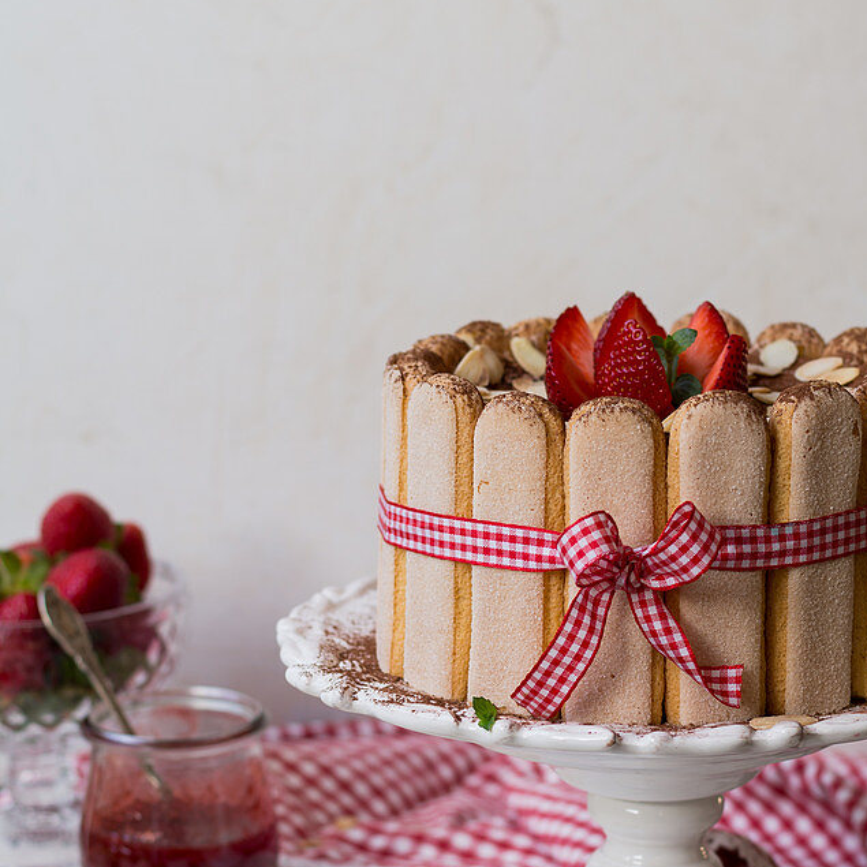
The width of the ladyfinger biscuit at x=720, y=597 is 0.033 metres.
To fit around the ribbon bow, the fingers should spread 0.071 metres.
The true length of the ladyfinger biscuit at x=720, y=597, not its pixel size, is 0.097 metres.
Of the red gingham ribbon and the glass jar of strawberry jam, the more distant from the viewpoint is the glass jar of strawberry jam.
